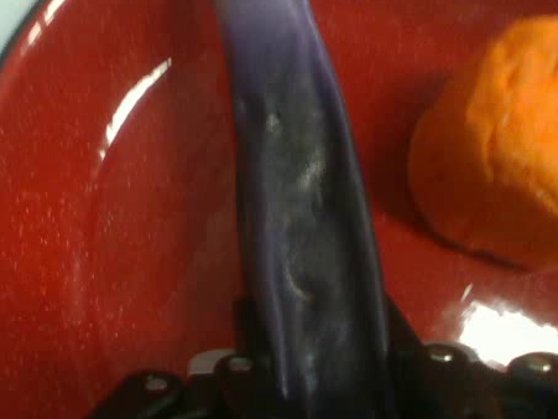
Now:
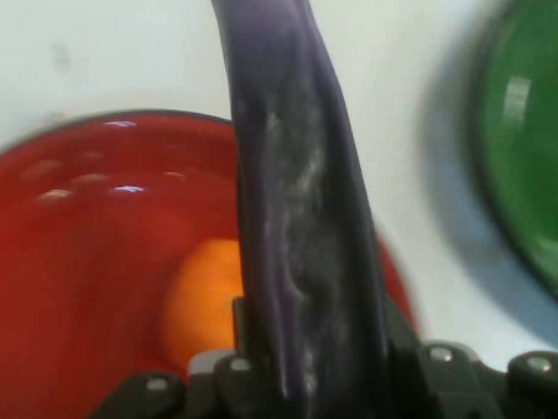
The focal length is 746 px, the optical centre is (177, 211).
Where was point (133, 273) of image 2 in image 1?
[352, 101]
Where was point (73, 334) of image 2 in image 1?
hidden
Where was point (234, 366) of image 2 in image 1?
on the gripper
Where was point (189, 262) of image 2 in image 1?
[491, 55]
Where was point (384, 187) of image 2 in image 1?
out of view
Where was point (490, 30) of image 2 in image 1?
out of view
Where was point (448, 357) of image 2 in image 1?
on the gripper
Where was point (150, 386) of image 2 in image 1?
on the gripper
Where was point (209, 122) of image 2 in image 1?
out of view
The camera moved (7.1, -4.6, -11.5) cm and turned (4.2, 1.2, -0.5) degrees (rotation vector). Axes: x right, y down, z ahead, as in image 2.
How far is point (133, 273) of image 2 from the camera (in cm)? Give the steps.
Match in image 1: (352, 101)
Lens distortion: small
With the camera's turn undone = (352, 101) rotated by (-4.2, -1.2, 0.5) degrees = (335, 158)
Disparity in x = 335 - 133 = 202 px
Pixels from centre = 335 - 177 = 158 px
Depth = (focal length × move right - pixels from centre × move ahead) / disparity = (746 × 7.1 - 158 × (-11.5)) / 202 = (5296.6 - (-1817)) / 202 = 7113.6 / 202 = 35.2 cm
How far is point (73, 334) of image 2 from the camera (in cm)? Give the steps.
Match in image 1: hidden, so can't triangulate
Estimated depth ≈ 34.5 cm
